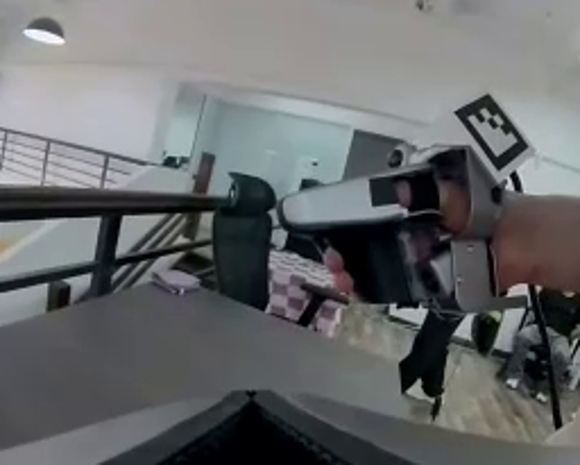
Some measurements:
At what distance from the camera does the surface at column 306, row 168 appear? Reply in plain English. The surface at column 306, row 168 appears at a camera distance of 5.15 m.
which of the surface at column 327, row 55 and the surface at column 558, row 227 does the camera see from farther away
Reply in plain English. When the surface at column 327, row 55 and the surface at column 558, row 227 are compared by camera distance, the farther is the surface at column 327, row 55.
Estimate how far the surface at column 558, row 227 lies from the surface at column 306, row 168 in the physical scene. Reply in plain English. The real-world distance between the surface at column 306, row 168 and the surface at column 558, row 227 is approximately 5.03 m.
